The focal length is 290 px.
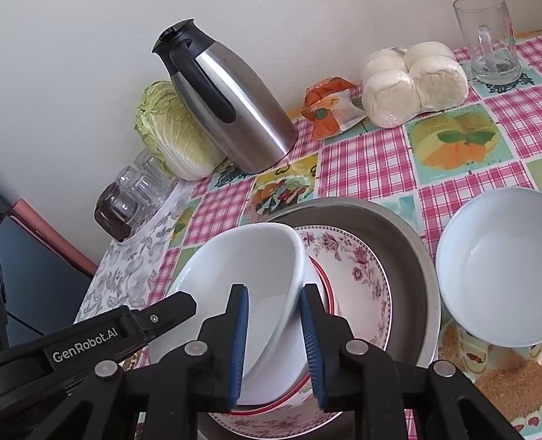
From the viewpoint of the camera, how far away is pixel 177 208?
59.9 centimetres

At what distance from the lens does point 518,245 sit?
0.158 m

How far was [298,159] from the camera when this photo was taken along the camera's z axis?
17.38 inches

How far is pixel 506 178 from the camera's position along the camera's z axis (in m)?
0.217

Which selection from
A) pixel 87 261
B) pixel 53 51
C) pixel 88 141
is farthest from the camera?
pixel 87 261

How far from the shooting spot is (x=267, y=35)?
48.0 centimetres

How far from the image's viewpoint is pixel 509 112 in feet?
0.804

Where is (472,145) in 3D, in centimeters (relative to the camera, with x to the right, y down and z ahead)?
(22.3, -8.2, 26.0)

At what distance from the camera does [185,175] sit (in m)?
0.559

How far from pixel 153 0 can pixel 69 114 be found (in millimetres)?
471

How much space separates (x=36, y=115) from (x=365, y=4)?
1008mm

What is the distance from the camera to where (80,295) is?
4.246 feet

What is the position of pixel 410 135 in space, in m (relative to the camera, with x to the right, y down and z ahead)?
(0.175, -0.106, 0.326)

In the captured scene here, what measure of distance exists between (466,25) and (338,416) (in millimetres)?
439

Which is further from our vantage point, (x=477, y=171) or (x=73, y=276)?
(x=73, y=276)

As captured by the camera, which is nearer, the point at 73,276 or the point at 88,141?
the point at 88,141

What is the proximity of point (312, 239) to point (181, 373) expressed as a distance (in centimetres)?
20.2

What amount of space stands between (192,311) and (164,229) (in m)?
0.426

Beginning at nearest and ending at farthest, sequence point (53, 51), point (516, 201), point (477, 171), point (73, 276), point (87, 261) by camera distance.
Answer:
point (516, 201)
point (477, 171)
point (53, 51)
point (73, 276)
point (87, 261)

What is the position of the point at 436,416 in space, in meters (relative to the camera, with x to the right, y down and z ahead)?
(0.041, 0.048, 0.051)

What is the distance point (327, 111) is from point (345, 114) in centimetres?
2.7

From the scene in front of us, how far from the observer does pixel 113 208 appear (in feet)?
2.076

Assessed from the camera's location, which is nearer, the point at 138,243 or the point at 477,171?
the point at 477,171
